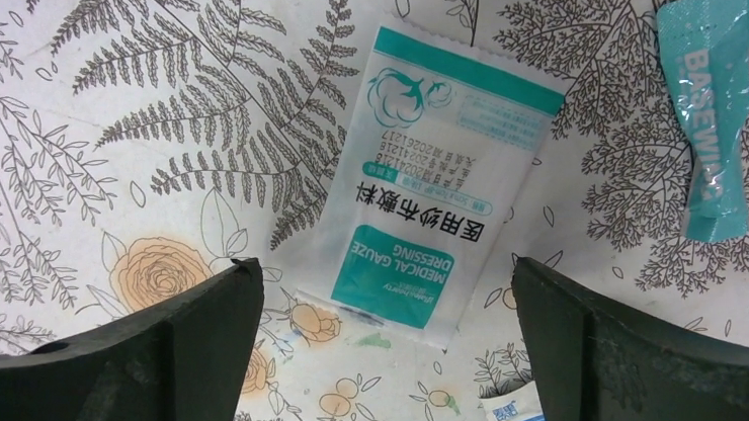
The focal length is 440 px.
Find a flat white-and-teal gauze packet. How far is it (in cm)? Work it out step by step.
Position in the image: (432, 198)
Edges: (373, 325), (477, 47)
Apparent span = √((477 - 373)² + (325 - 47)²) = 297 px
Physical span ≈ 10.2 cm
Distance = focal length · physical span / apparent span = 440 · 10.2 / 297 = 15.1 cm
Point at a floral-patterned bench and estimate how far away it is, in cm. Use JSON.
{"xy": [77, 97], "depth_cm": 14.1}
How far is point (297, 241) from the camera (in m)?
0.15
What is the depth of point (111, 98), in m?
0.14
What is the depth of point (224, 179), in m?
0.15
